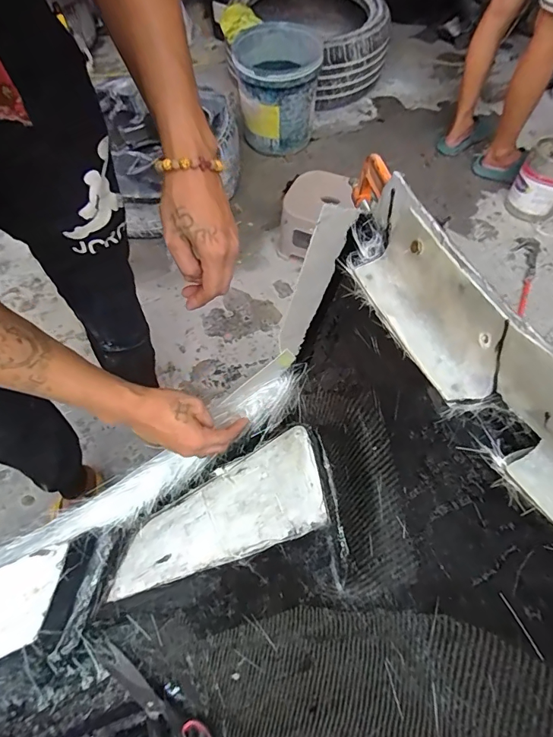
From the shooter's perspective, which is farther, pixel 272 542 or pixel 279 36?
pixel 279 36

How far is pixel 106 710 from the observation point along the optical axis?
0.581m

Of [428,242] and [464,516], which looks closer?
[428,242]

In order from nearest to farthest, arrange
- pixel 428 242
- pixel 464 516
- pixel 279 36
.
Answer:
1. pixel 428 242
2. pixel 464 516
3. pixel 279 36

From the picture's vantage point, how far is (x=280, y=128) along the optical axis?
4.969 feet

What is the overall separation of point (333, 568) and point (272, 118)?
1509 mm

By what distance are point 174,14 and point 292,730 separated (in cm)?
72.3

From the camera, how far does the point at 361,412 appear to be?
0.449 meters

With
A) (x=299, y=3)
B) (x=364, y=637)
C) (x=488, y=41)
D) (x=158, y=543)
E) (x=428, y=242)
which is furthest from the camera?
(x=299, y=3)

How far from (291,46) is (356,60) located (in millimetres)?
286

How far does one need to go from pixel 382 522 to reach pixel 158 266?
115.7cm

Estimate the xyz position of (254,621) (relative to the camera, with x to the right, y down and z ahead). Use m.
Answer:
(-0.027, 0.308, 0.519)

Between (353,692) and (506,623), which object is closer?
(506,623)

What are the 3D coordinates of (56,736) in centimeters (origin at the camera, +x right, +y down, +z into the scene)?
(-29.8, 49.8, 57.7)

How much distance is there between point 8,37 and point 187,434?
46.7 cm

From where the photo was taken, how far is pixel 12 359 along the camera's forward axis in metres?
0.382

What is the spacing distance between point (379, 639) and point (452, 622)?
0.276 feet

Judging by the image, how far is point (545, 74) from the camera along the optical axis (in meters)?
1.234

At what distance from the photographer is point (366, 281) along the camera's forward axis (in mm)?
350

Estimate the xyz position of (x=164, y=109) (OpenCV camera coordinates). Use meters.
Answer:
(-0.101, -0.233, 0.384)

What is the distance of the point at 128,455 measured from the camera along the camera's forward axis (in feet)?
3.431

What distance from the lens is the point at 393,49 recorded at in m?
1.999

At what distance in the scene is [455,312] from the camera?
295 mm
